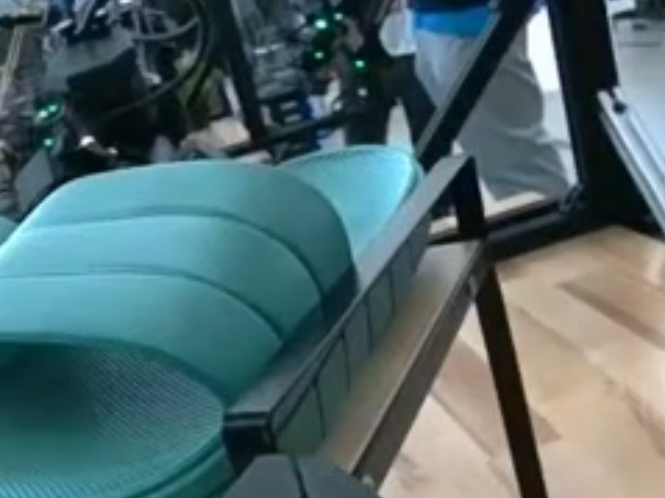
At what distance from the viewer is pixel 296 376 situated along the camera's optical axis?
192 mm

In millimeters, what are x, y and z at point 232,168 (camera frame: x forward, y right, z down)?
(240, -27, -21)

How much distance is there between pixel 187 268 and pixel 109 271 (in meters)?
0.019

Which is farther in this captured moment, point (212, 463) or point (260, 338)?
point (260, 338)

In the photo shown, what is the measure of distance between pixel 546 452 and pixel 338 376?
11.61 inches

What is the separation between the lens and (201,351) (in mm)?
187

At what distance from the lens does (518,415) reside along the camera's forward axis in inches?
14.45

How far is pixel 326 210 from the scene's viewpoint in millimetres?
242

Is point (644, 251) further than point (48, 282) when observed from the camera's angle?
Yes

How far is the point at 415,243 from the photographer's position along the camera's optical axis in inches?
10.89

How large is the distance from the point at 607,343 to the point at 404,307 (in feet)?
1.109

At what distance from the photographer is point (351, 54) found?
8.569 feet

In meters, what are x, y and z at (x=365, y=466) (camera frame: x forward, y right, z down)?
(0.209, 0.007, 0.051)

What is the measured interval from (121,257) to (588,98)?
2.072ft

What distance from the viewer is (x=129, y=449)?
0.184 m

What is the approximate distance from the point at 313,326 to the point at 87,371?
56mm

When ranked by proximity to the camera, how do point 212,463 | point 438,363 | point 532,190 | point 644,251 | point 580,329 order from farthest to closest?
point 532,190
point 644,251
point 580,329
point 438,363
point 212,463

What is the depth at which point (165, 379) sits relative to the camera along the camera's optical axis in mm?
199

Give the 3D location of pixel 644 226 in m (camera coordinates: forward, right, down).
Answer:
(0.778, 0.251, -0.015)

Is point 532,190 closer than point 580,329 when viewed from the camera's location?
No

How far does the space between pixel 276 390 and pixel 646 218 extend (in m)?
0.668

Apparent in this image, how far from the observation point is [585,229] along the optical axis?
803 mm

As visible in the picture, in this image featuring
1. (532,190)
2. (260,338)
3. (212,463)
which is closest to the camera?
(212,463)
